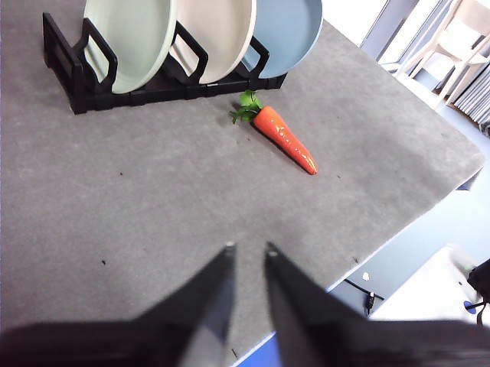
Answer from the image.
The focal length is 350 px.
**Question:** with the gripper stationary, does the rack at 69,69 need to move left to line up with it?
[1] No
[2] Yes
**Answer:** [1] No

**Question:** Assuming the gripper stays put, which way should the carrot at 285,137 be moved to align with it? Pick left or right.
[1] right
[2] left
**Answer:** [2] left

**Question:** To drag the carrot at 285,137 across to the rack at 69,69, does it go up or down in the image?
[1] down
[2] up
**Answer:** [2] up

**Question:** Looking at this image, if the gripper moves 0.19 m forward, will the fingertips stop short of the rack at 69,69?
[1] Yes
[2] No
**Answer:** [1] Yes

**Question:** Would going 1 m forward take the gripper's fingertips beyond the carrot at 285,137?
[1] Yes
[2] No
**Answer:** [1] Yes

